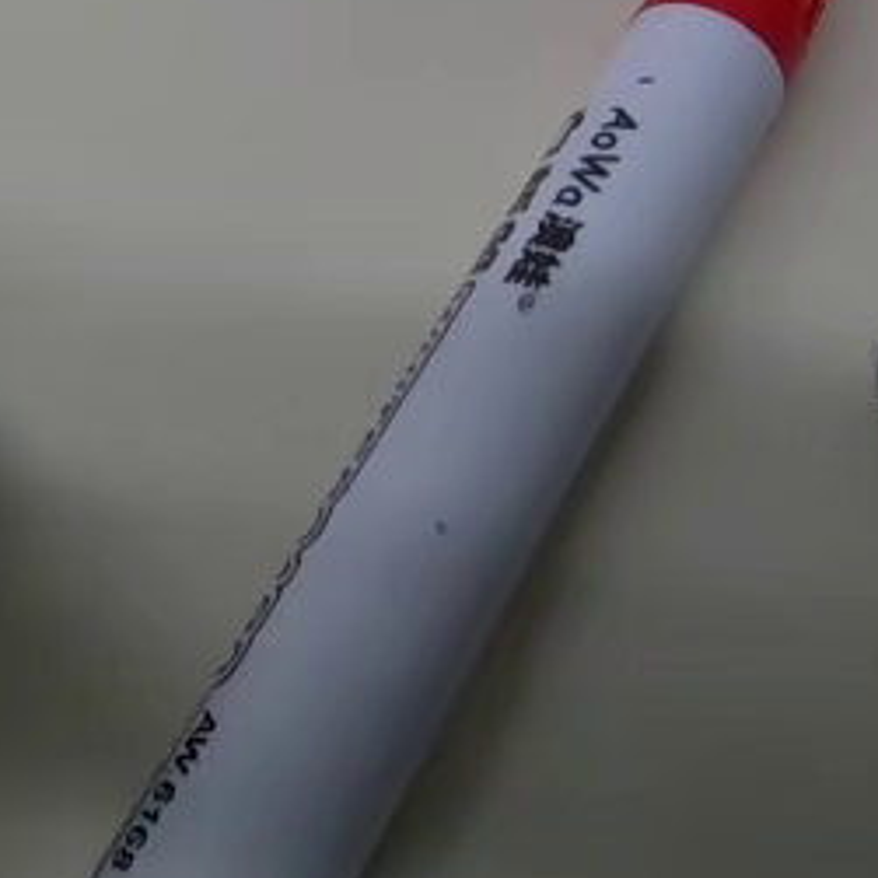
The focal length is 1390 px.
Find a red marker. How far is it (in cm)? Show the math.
Position in the image: (540, 362)
Edge pixels: (382, 417), (555, 516)
Span in the image = √((555 - 382)² + (516 - 417)²) = 199 px
Actual span ≈ 1.3 cm
Distance = focal length × actual span / span in the image = 1390 × 1.3 / 199 = 9.1 cm
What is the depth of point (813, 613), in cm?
9.5
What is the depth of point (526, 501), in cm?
9.0
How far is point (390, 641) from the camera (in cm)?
8.6
